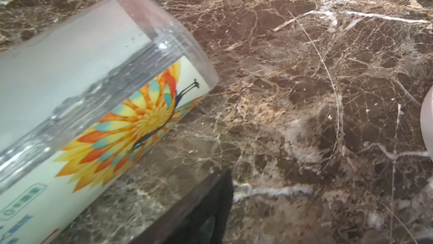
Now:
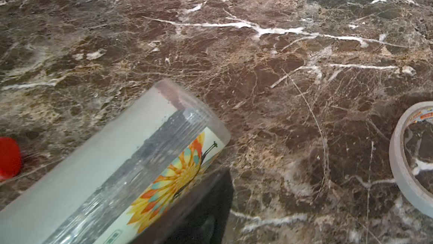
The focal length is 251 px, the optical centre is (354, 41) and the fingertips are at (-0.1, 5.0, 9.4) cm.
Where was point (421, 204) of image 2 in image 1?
out of view
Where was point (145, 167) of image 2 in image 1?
[86, 99]
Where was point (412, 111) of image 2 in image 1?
out of view
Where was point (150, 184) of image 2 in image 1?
[95, 124]
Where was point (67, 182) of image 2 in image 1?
out of view
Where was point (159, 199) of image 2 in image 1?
[110, 146]
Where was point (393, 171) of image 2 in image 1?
[427, 142]
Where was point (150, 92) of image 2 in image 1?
[108, 4]
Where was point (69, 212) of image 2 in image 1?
out of view
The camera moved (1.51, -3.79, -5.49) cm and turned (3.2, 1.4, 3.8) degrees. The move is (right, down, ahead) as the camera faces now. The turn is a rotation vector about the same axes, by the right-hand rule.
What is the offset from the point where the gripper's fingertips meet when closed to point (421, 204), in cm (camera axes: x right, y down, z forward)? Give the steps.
Same point in image 1: out of view, so can't triangulate
Depth ~ 20.0 cm
Right of the camera ~ 5.4 cm
Down from the camera ~ 12.1 cm
From the fingertips = (right, down, depth) - fingertips = (5.4, 12.1, 20.0) - (-0.1, 5.0, 9.4) = (5.5, 7.1, 10.6) cm
Is that point where the fingertips would close? no
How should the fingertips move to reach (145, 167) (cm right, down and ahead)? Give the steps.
Same point in image 1: (86, 99)
Lens distortion: small
With the camera's turn undone = (86, 99) rotated by (-3.2, -1.4, -3.8) degrees = (73, 135)
Disparity in x = 73 - 145 = -72 px
Pixels from centre = 73 - 354 = -281 px
Depth = (focal length * move right - pixels from centre * move ahead) / disparity = (251 * 1.51 - (-281) * (-5.49)) / (-72) = (379.01 - 1542.69) / (-72) = -1163.68 / (-72) = 16.2 cm
Right of the camera ~ -13.6 cm
Down from the camera ~ 7.5 cm
From the fingertips = (right, down, depth) - fingertips = (-13.6, 7.5, 16.2) - (-0.1, 5.0, 9.4) = (-13.5, 2.5, 6.8) cm
Is that point where the fingertips would close? no
